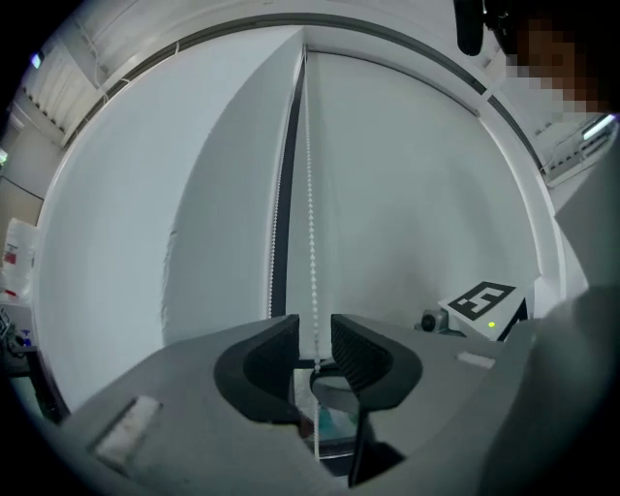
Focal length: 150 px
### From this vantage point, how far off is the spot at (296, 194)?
Approx. 0.257 m.

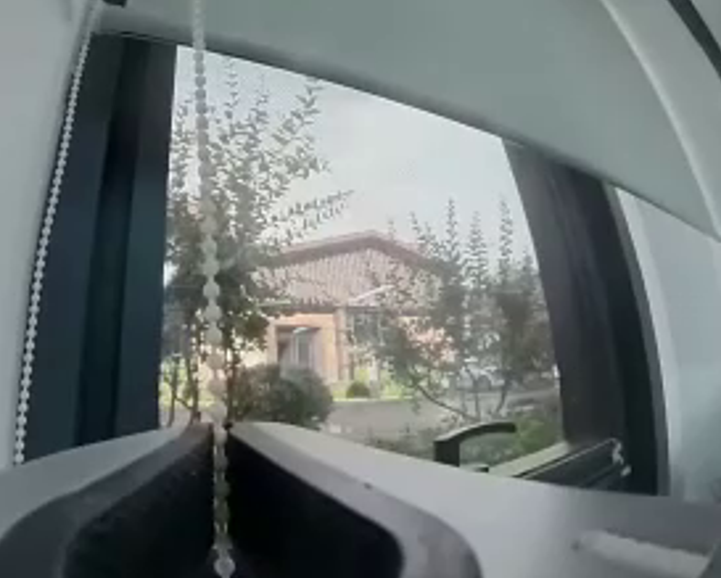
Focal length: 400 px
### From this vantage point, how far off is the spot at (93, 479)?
Approx. 0.063 m.

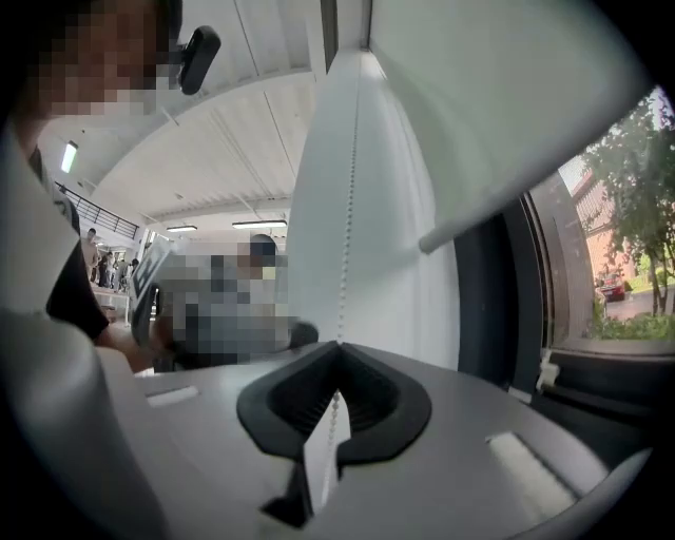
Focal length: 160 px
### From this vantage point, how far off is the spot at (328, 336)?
Approx. 0.174 m.

